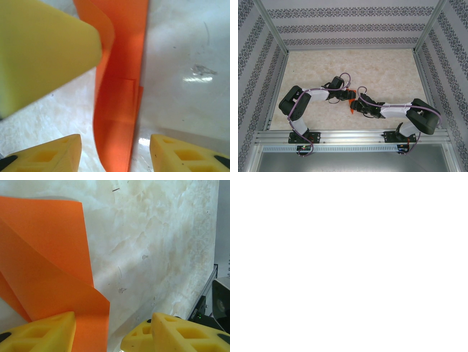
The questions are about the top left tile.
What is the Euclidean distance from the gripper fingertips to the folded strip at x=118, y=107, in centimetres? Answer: 3.3cm.
